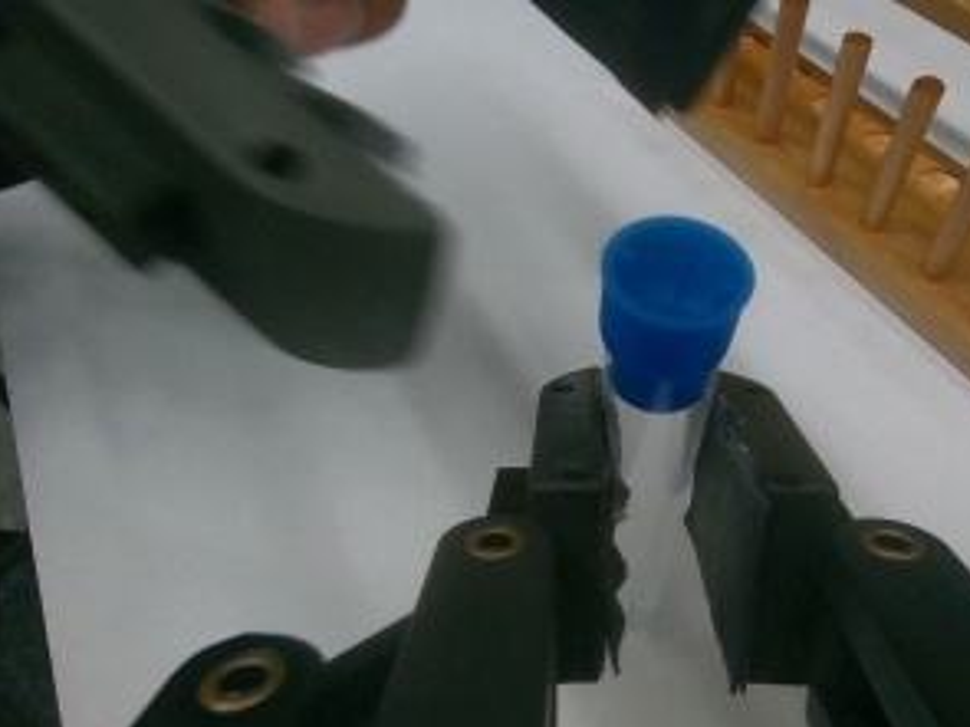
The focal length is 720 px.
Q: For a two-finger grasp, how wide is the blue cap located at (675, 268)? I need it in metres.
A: 0.012 m
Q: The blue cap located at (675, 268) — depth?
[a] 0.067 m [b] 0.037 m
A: a
